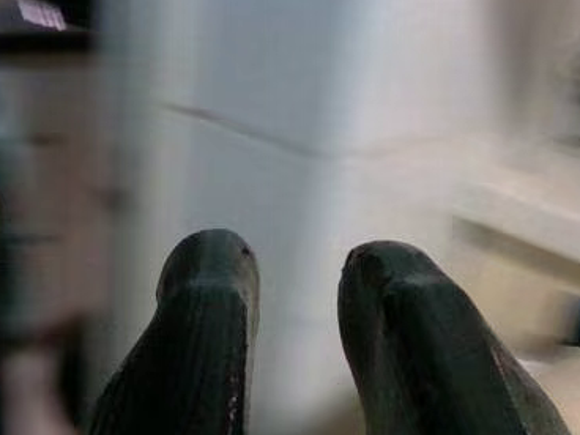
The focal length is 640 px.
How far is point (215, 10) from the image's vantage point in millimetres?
336

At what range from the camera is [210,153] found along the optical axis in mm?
364

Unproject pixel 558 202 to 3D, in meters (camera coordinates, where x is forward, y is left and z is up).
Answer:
(0.491, -0.201, 0.012)

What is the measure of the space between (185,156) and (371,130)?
0.11 meters

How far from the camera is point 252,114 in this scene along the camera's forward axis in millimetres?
339

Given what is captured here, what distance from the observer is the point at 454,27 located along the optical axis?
1.334 feet

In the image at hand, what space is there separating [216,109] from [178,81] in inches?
1.27

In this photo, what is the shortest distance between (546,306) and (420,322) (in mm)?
470

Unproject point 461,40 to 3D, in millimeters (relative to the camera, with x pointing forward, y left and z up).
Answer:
(423, -111, 117)

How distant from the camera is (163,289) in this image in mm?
88

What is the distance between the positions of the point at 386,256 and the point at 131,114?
33.2 centimetres

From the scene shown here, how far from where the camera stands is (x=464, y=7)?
41.0 cm

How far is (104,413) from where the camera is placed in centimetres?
6.3

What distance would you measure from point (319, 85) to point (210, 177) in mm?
92

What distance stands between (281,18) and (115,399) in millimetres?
275

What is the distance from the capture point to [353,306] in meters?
0.09

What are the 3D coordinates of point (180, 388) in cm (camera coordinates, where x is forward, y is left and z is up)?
(6.2, 1.1, -1.7)

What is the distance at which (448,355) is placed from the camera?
0.07m
